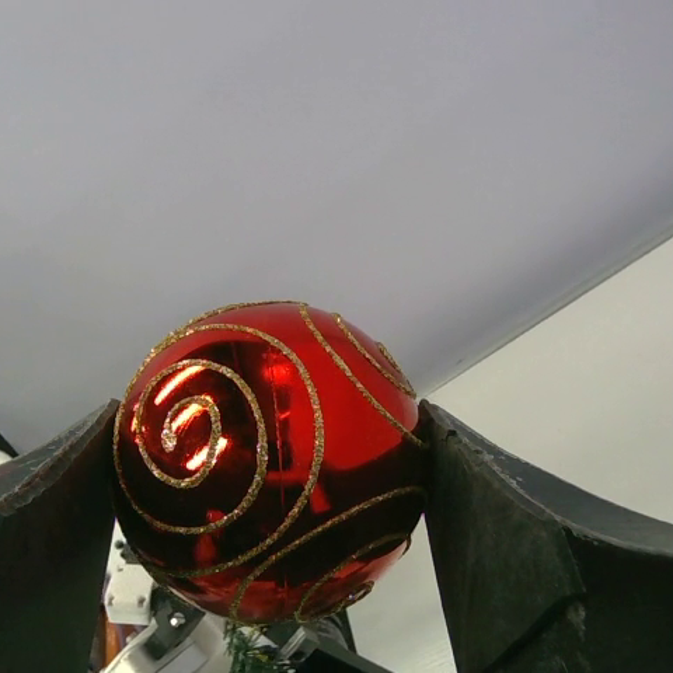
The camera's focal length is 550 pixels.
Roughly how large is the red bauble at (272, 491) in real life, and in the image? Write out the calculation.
Physical size ≈ 6.8 cm
Endpoints: (262, 302), (279, 620)
Size in pixels = √((279 - 262)² + (620 - 302)²) = 318 px
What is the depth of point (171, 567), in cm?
11.0
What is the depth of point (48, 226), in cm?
60.4
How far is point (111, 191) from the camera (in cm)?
59.4
